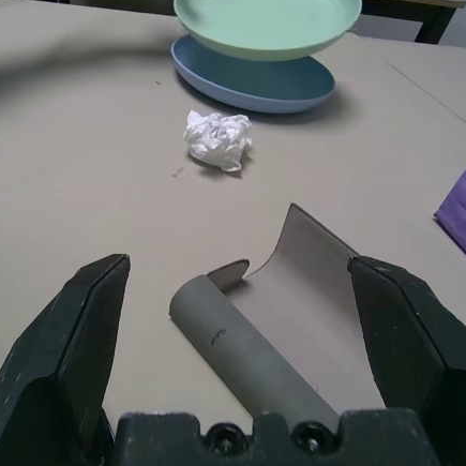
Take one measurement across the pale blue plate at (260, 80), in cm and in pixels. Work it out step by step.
Physical span ≈ 16.9 cm
Edges: (175, 64), (330, 93)
Span in pixels = √((330 − 175)² + (93 − 64)²) = 158 px
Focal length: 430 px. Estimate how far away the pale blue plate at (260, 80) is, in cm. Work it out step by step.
Depth = focal length × physical span ÷ span in pixels = 430 × 16.9 ÷ 158 = 46.0 cm
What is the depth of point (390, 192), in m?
0.372
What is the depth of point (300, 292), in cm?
26.4
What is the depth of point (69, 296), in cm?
9.6
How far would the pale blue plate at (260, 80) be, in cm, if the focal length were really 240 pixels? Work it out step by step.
Depth = focal length × physical span ÷ span in pixels = 240 × 16.9 ÷ 158 = 25.7 cm
